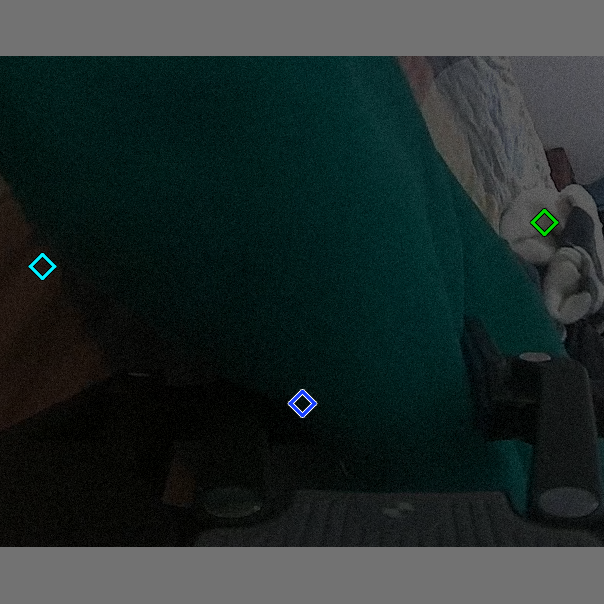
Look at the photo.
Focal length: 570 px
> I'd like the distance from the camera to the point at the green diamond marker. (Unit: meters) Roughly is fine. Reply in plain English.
Its depth is about 0.80 m.
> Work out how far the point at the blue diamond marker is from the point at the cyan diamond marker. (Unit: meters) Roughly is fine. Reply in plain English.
That's roughly 0.17 m.
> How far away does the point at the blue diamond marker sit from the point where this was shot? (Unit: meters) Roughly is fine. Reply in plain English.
About 0.09 m.
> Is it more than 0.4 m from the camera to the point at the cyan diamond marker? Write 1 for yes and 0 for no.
0
